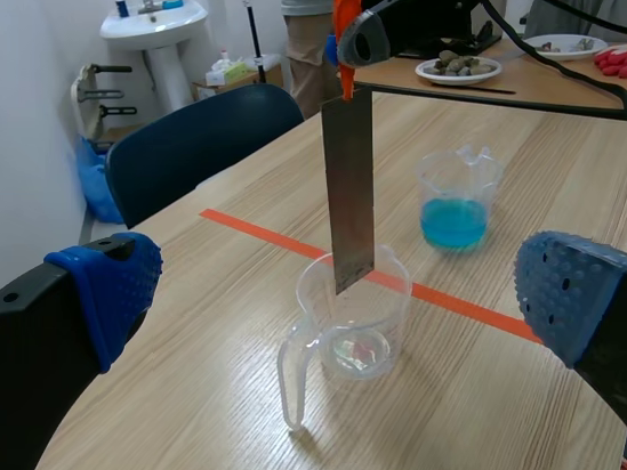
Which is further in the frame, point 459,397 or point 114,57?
point 114,57

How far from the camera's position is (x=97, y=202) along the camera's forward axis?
1.987m

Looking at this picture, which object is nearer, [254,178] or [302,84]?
[254,178]

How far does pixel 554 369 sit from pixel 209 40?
255.1 cm

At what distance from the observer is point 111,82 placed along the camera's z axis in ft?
8.274

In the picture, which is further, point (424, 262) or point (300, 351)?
point (424, 262)

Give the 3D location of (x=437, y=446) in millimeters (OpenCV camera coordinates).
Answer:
(93, 159, 338)

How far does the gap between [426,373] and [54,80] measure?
2.355 m

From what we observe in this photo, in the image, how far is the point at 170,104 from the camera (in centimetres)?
257.8

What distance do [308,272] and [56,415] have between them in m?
0.312

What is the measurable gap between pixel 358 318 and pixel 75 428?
10.60 inches

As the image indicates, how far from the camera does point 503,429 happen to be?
34.4cm

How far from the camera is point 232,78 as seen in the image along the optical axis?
2343mm

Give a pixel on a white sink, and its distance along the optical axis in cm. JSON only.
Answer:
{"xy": [151, 22], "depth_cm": 239.5}

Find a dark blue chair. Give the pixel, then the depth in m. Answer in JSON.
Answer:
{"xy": [198, 144], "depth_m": 0.809}

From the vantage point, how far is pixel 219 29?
7.953 feet

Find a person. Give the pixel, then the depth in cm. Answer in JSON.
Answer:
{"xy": [302, 19], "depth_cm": 137.5}

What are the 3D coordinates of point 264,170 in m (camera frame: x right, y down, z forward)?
(-0.081, -0.107, 0.741)

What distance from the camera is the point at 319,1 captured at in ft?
4.314

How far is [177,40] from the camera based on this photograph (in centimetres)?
239.1
